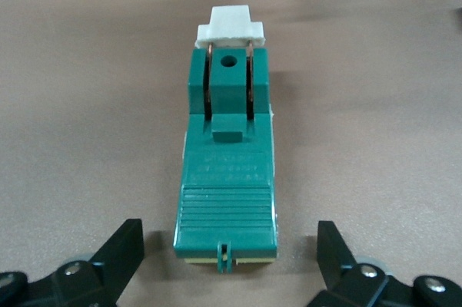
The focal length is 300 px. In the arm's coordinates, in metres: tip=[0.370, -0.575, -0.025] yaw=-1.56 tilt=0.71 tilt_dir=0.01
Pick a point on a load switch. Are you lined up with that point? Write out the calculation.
Load switch: pixel (225, 169)
Where the gripper would land if lowered vertically: (229, 238)
Gap right in the image ≈ 0.001 m
Gap up in the image ≈ 0.019 m
Image right, in the arm's axes = (cos(yaw), sin(yaw)) = (cos(-1.56), sin(-1.56)) = (0.011, -1.000)
Image up, in the arm's axes = (-sin(yaw), cos(yaw)) = (1.000, 0.011)
Move = gap right × image right + gap up × image up = 0.001 × (0.011, -1.000) + 0.019 × (1.000, 0.011) = (0.019, -0.001) m
Goal = tip + move = (0.370, -0.575) + (0.019, -0.001) = (0.389, -0.576) m
Distance to move = √(0.019² + (-0.001)²) = 0.019 m
Lined up (within 0.02 m)? 0.019 < 0.02, so yes
